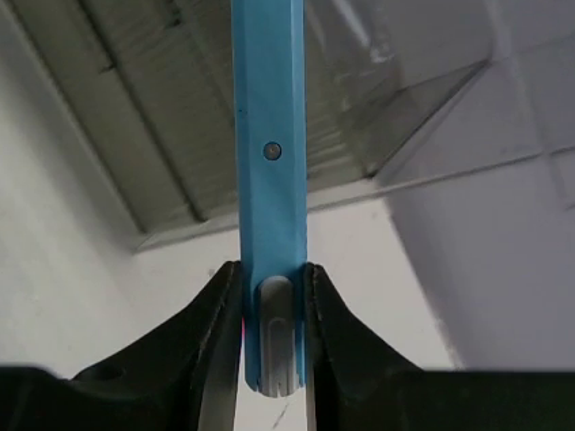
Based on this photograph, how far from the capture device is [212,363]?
8.4cm

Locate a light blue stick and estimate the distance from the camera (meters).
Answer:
(269, 114), 0.132 meters

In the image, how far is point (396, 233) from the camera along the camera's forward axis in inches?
20.21

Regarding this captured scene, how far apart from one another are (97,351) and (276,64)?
20.2 centimetres

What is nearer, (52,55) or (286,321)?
(286,321)

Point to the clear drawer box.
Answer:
(167, 34)

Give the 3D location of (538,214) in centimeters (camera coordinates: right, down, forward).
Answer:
(22.3, -0.1, 46.5)

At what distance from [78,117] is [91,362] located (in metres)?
0.126

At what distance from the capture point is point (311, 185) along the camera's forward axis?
210mm

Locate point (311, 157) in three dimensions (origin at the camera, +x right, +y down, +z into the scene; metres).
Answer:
(0.009, -0.022, 0.204)

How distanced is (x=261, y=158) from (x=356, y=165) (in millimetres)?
70

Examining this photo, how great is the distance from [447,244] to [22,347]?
404 mm

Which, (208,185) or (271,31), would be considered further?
(208,185)

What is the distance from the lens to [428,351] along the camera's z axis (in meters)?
0.519

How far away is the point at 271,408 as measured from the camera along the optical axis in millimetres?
355

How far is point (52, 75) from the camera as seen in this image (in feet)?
0.883

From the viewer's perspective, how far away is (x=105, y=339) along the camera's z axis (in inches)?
10.94

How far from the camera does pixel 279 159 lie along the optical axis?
0.135 metres

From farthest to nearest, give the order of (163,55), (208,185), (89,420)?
1. (208,185)
2. (163,55)
3. (89,420)
